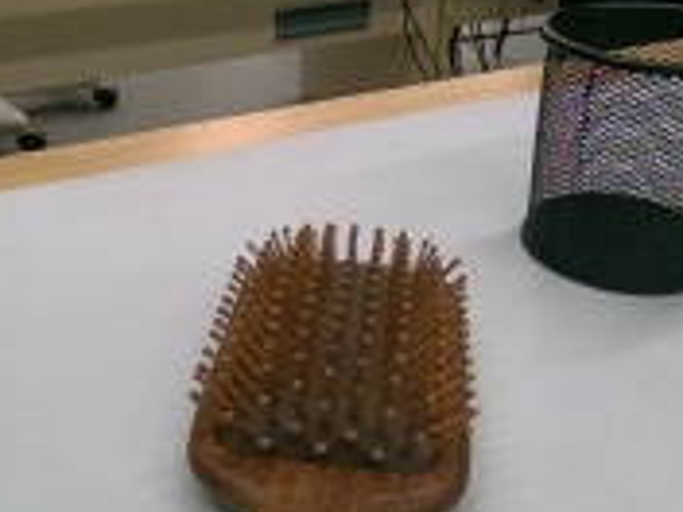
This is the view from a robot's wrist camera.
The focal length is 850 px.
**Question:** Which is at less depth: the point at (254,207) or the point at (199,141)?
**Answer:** The point at (254,207).

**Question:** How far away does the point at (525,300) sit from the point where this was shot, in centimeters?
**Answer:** It's 35.0 cm away.

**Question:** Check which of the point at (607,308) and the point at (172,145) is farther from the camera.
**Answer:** The farther one is the point at (172,145).

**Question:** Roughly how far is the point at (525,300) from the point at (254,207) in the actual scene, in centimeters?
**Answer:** Somewhere around 14.0 cm.

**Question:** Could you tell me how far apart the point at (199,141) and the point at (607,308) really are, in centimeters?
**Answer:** I'd say 28.4 cm.

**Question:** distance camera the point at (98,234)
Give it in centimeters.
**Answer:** It's about 38.2 cm away.

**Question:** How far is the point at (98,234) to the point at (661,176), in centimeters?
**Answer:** Straight line: 23.9 cm.

